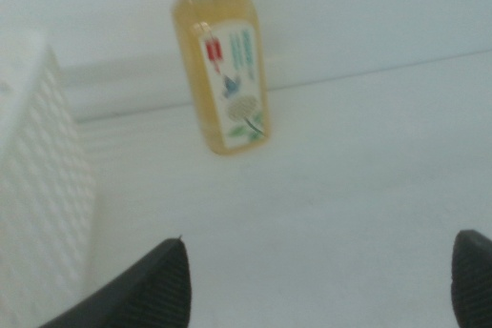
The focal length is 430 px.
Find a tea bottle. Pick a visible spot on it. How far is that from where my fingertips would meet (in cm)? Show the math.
Where the fingertips would meet: at (323, 262), depth: about 11.9 cm
Tea bottle: at (221, 71), depth: about 32.8 cm
Forward = object depth - fingertip depth = 32.8 - 11.9 = 20.9 cm
Right of the fingertips: about -7.1 cm
Down from the fingertips: about -9.5 cm
Total distance = sqrt(forward^2 + right^2 + down^2) = sqrt(20.9^2 + (-7.1)^2 + (-9.5)^2) = 24.0 cm
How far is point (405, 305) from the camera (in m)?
0.281
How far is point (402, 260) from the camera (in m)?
0.307
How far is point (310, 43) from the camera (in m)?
0.458
